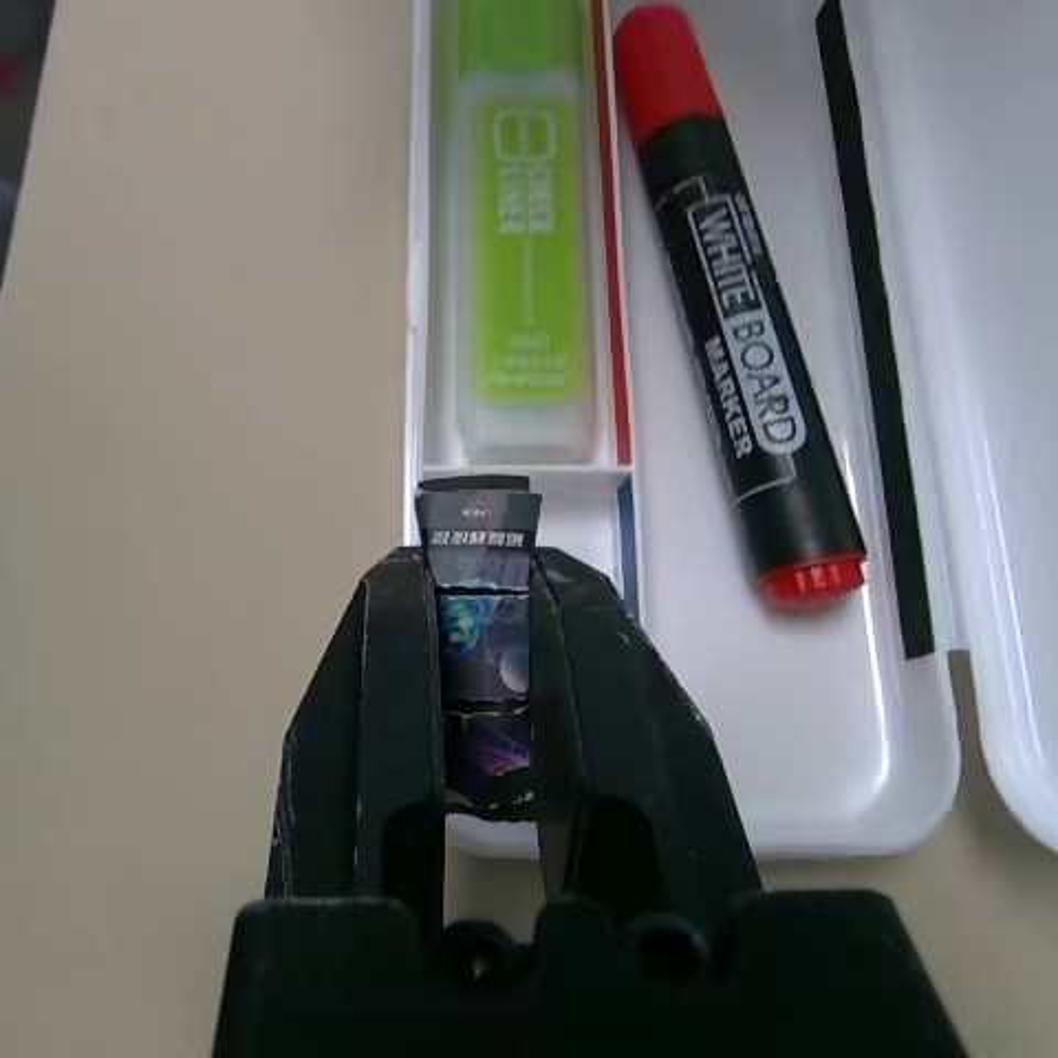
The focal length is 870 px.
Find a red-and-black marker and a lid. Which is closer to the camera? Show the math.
Red-and-black marker: at (783, 468), depth: about 14.5 cm
Lid: at (523, 45), depth: about 17.4 cm
Compare the depths: 14.5 < 17.4
Closer to the camera: red-and-black marker
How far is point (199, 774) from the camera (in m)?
0.15
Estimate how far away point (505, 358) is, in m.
0.16
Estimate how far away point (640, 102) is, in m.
0.17
